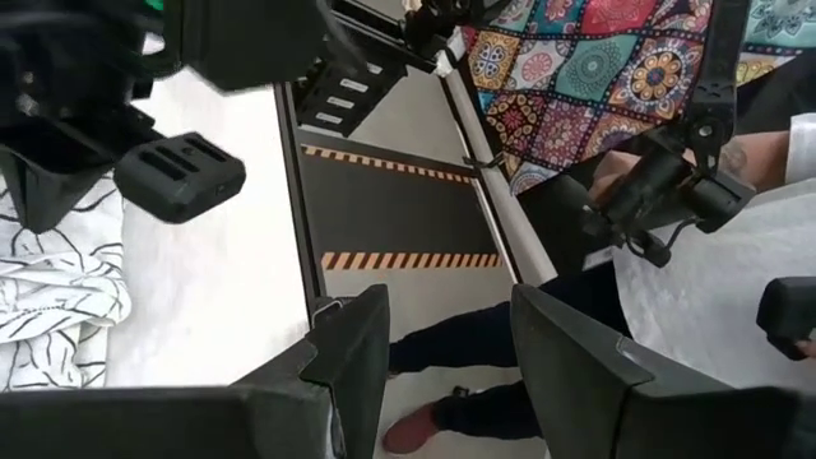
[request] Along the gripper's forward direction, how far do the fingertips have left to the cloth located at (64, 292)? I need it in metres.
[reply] 0.117 m
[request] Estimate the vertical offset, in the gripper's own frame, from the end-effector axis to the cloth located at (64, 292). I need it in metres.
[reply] 0.059 m down
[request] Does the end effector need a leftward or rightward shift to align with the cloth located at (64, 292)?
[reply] left
